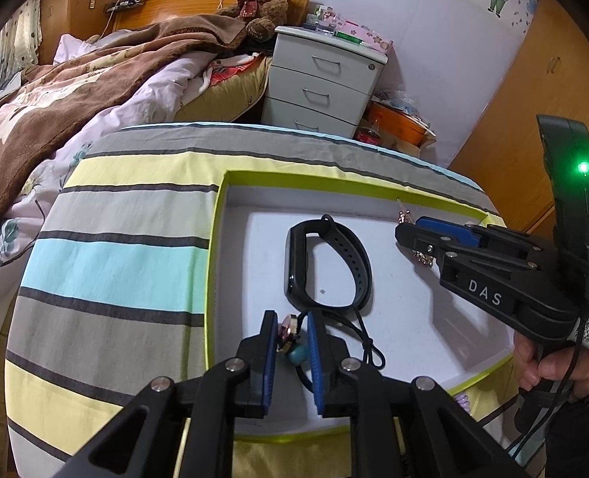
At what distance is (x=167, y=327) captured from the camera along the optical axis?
4.53 inches

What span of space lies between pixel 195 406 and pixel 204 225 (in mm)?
127

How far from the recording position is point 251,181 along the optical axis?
15.9cm

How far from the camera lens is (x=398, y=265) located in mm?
176

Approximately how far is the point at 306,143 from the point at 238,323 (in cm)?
19.8

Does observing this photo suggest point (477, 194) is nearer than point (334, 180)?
No

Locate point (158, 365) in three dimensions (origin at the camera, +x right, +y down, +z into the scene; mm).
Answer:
(-72, 66, 101)

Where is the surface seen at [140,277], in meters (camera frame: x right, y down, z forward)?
(-0.095, 0.022, 0.127)

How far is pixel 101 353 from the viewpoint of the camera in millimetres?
94

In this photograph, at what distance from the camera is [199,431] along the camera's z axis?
0.042 metres

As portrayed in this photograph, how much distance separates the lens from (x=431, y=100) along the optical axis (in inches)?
39.20

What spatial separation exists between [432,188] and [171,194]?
0.949ft

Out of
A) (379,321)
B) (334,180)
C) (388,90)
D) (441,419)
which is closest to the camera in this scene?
(441,419)

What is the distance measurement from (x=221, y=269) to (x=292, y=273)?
1.70 inches

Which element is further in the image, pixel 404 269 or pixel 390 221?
pixel 390 221

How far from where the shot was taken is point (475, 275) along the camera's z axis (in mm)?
91

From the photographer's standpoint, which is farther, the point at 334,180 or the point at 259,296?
the point at 334,180

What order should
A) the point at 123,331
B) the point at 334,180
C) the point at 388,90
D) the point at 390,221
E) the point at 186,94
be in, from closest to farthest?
the point at 123,331 < the point at 334,180 < the point at 390,221 < the point at 186,94 < the point at 388,90

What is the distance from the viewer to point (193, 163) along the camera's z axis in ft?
0.640

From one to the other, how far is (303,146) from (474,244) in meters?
0.186

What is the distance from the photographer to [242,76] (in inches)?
27.22

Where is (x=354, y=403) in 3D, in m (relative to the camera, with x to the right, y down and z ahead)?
(0.018, 0.049, 0.059)

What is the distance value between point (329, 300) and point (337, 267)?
2.6 cm
